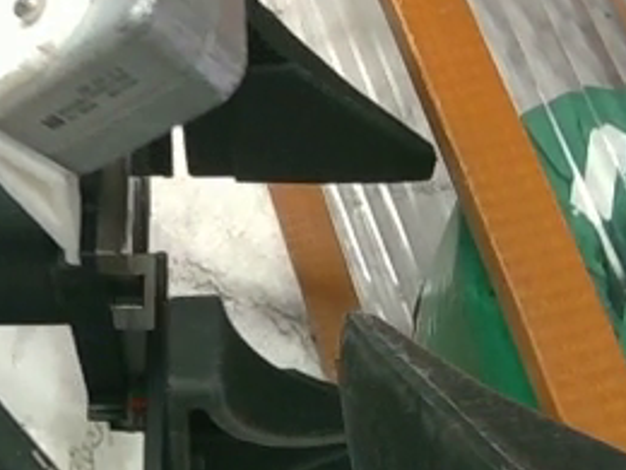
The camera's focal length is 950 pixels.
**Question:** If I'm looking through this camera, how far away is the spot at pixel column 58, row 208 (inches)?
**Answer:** 6.9

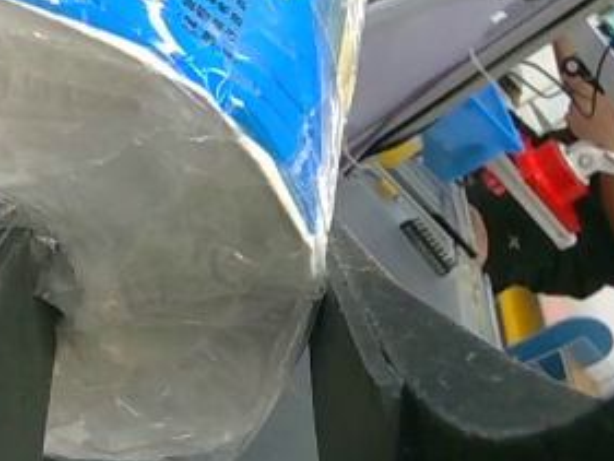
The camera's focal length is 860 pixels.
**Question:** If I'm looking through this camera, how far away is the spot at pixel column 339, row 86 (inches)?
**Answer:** 5.5

